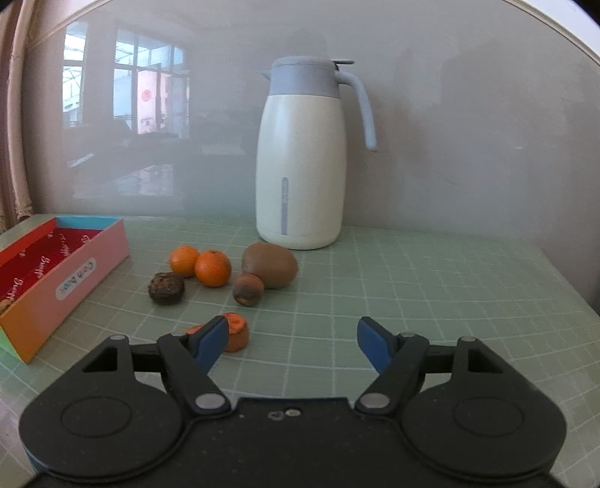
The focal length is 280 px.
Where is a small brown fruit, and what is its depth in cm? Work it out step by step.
Position in the image: (247, 289)
Opposite edges: (232, 290), (264, 290)
Apparent size = 264 − 232 = 32 px
Physical size ≈ 3.1 cm
Depth = focal length × physical size / apparent size = 280 × 3.1 / 32 = 27.1 cm
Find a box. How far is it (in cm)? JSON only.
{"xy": [56, 278], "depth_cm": 21.3}
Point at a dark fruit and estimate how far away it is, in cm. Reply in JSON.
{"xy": [167, 288], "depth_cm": 26.8}
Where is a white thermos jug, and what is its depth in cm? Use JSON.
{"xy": [302, 158], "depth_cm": 33.9}
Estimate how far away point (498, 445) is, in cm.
3.5
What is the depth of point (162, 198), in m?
0.526
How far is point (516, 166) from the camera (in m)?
0.401
